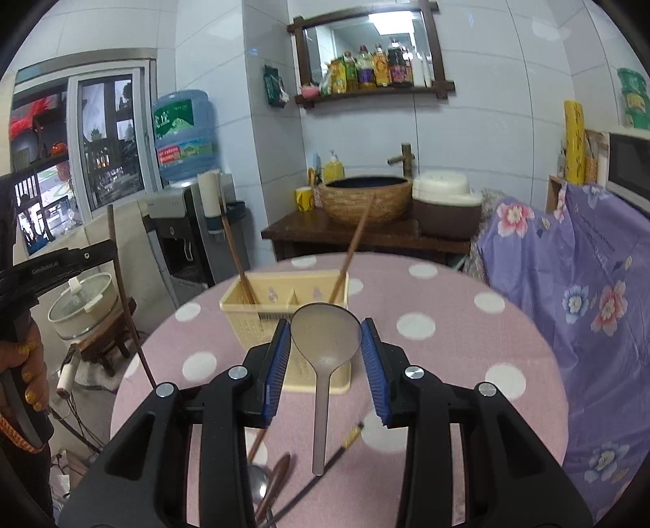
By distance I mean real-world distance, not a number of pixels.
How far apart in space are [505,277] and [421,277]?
31.6cm

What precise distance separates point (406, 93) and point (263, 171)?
29.38 inches

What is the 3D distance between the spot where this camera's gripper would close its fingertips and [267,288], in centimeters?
20.4

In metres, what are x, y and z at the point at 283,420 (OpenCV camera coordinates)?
(-0.055, 0.207, 0.277)

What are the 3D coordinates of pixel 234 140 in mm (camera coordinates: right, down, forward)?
(-387, -518, 923)

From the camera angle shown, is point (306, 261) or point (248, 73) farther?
point (248, 73)

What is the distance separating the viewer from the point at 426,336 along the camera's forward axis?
0.38 metres

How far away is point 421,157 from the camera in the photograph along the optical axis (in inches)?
40.76

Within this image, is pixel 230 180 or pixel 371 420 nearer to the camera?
pixel 371 420

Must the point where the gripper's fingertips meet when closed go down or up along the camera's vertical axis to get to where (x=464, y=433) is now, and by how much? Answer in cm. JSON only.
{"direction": "down", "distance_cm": 1.9}

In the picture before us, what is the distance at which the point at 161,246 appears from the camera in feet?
3.23

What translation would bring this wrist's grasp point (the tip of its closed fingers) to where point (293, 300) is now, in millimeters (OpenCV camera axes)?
(-42, 13, 186)

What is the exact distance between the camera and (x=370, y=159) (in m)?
1.14

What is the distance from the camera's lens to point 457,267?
0.75 m

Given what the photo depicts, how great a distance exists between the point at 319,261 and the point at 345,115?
2.722ft

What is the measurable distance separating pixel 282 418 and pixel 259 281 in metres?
0.19

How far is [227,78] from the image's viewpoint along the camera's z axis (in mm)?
791

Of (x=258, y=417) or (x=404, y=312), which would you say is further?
(x=404, y=312)

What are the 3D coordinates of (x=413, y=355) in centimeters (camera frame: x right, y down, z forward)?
(13.7, 14.4, 35.2)

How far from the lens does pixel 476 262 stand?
689 millimetres

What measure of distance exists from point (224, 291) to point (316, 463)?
22.09 inches

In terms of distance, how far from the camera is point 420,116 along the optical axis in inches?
37.13

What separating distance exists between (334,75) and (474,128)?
2.240ft

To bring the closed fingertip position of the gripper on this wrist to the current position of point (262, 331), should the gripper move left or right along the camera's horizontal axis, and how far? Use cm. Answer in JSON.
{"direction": "left", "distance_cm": 7.2}

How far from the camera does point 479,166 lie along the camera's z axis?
93.5 cm

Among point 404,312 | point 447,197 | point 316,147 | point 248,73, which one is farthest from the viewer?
point 316,147

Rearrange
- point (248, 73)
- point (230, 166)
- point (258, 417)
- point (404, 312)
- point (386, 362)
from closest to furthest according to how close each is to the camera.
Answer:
1. point (258, 417)
2. point (386, 362)
3. point (404, 312)
4. point (248, 73)
5. point (230, 166)
